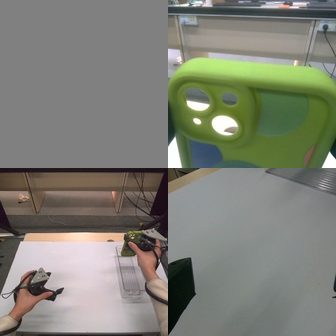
Find the depth of the lime-green phone case at column 256, row 116. Give it in centimetres. Just the number. -> 7.7
Find the depth of the spot at column 273, row 96. Give it in centimetres. Just the number. -> 7.3
Find the depth of the spot at column 170, row 63. Give it in centimetres. Just the number. -> 206.2
Find the depth of the spot at column 314, row 145. Give it in centimetres. Just the number. -> 8.2
